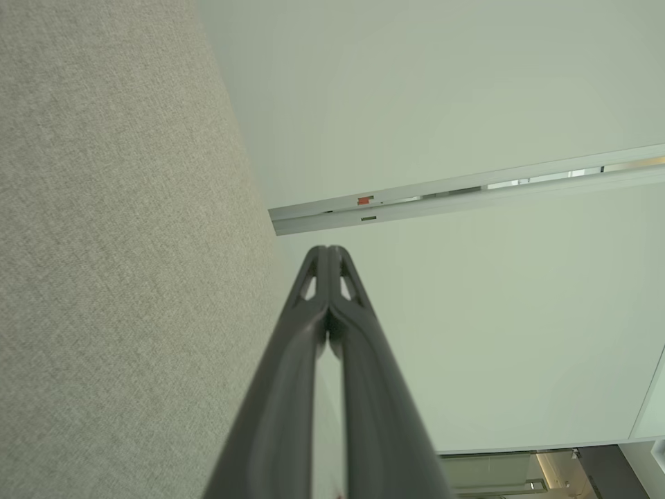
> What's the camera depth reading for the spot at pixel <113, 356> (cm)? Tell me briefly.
Close to 17.6 centimeters.
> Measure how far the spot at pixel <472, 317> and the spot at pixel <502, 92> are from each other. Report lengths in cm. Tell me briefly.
Just about 55.6 centimeters.
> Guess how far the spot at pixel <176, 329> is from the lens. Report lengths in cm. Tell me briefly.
Around 22.6 centimeters.
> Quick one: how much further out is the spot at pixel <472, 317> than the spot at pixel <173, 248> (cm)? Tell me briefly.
Around 68.7 centimeters, I think.
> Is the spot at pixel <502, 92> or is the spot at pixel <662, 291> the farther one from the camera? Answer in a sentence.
The farther one is the spot at pixel <662, 291>.
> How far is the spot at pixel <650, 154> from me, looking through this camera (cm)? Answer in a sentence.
It's roughly 69.3 centimeters from the lens.
